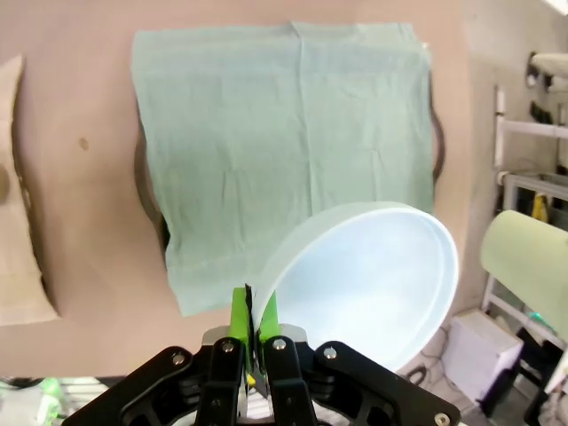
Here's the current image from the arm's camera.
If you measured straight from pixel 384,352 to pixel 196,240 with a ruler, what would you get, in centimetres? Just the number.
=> 28.5
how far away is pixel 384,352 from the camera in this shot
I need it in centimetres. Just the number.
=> 18.4
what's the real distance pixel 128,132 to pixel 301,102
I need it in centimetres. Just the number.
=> 21.8
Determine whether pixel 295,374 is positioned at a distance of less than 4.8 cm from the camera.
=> No
